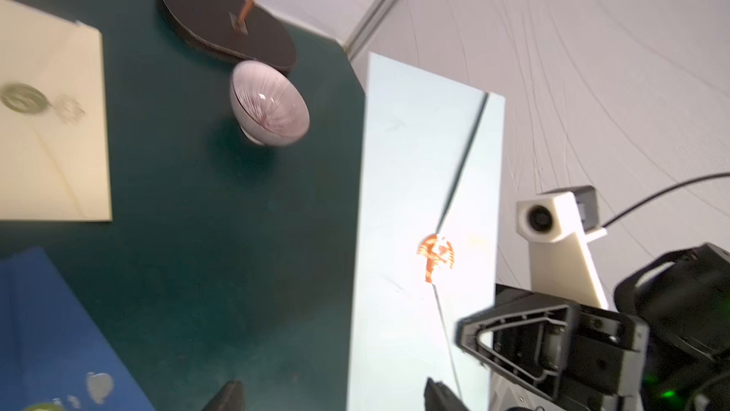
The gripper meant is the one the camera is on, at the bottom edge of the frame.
> Checking alignment with the orange wax seal @ x=436, y=256: does the arm go left or right? Reply in plain English.
In this image, the orange wax seal @ x=436, y=256 sits on the gripper's right.
> How far away along the pointing direction is the orange wax seal @ x=436, y=256 from the gripper fingertips, in centimeters? Reply in plain English.
The fingertips would draw even with the orange wax seal @ x=436, y=256 after a forward move of 8.0 cm.
